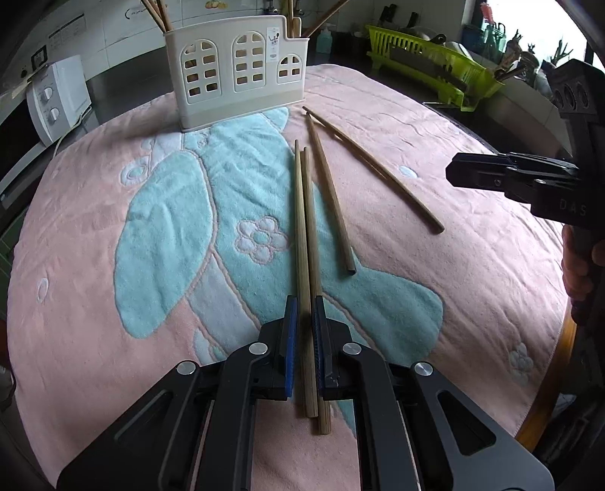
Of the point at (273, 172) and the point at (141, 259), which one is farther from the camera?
The point at (273, 172)

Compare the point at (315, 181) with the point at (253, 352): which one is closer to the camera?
The point at (253, 352)

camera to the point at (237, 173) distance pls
~20 cm

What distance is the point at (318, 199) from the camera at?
~19 cm

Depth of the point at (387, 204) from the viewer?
~19 cm

